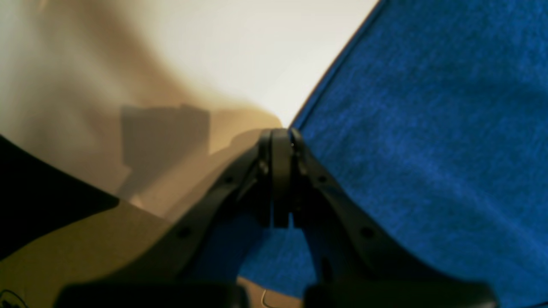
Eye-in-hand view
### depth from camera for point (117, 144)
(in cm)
approximately 13.5 centimetres

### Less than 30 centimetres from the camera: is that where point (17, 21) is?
yep

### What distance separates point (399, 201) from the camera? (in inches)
approximately 5.5 inches

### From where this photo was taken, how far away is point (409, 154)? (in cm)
approximately 13.4 centimetres

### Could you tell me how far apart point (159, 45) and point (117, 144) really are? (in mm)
approximately 62 millimetres

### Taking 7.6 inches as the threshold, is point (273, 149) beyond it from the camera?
nope

